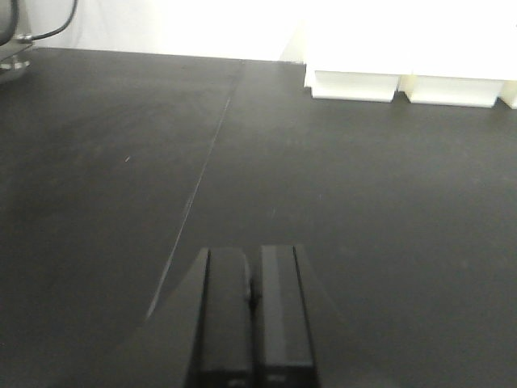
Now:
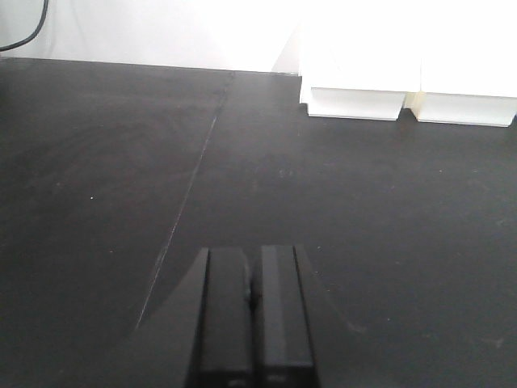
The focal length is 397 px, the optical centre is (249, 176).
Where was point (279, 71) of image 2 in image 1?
[286, 60]
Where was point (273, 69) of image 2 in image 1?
[280, 58]
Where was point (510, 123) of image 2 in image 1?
[493, 104]
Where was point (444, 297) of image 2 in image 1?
[421, 233]
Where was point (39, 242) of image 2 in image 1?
[86, 190]
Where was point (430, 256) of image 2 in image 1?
[412, 204]
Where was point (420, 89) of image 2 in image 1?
[412, 72]
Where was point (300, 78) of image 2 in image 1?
[304, 65]
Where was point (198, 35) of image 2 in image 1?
[212, 27]
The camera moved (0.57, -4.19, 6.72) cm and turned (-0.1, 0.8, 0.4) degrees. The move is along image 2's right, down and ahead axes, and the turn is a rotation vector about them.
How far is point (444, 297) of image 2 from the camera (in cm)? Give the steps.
In image 1: (421, 233)
Lens distortion: small
Without the rotation = (421, 233) rotated by (0.1, -0.8, -0.4) degrees = (415, 231)
Shift in y = 231 - 297 = -66 px
Pixels from centre = 231 - 176 = 55 px
Depth = (focal length · move down - pixels from centre · move ahead) / shift = (397 · (-4.19) - 55 · 6.72) / (-66) = (-1663.43 - 369.6) / (-66) = -2033.03 / (-66) = 30.8 cm
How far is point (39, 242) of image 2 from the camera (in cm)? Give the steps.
In image 1: (86, 190)
Lens distortion: small
Without the rotation = (86, 190) rotated by (0.1, -0.8, -0.4) degrees = (80, 191)
Shift in y = 191 - 242 = -51 px
Pixels from centre = 191 - 176 = 15 px
Depth = (focal length · move down - pixels from centre · move ahead) / shift = (397 · (-4.19) - 15 · 6.72) / (-51) = (-1663.43 - 100.8) / (-51) = -1764.23 / (-51) = 34.6 cm
